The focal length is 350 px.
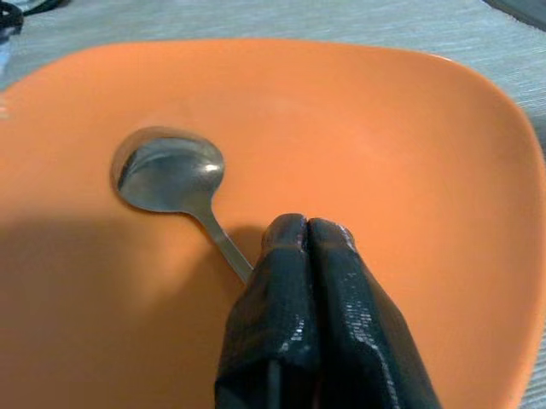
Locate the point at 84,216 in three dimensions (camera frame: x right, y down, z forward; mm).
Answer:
(-71, 4, 127)

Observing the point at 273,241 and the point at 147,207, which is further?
the point at 147,207

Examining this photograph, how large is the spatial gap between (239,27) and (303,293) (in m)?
0.244

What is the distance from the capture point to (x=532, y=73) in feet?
0.634

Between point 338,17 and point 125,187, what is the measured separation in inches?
8.45

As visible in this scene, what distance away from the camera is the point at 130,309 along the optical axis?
4.11 inches

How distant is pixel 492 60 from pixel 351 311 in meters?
0.215

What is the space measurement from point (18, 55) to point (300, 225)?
0.261m

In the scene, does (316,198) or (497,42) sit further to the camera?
(497,42)

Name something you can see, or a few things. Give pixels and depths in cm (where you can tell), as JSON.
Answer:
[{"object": "metal spoon", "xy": [170, 175], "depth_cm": 13.1}, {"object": "plate", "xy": [384, 129]}]

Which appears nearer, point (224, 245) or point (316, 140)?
point (224, 245)

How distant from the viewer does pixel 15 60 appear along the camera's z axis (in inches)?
9.17

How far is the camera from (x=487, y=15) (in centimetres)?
25.0

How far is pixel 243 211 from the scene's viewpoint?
12.4 centimetres

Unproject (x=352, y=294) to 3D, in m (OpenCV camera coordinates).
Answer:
(0.014, 0.016, 0.063)

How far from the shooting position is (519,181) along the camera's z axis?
12.5 cm

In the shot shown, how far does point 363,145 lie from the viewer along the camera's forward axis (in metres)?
0.149

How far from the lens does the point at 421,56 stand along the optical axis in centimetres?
17.0
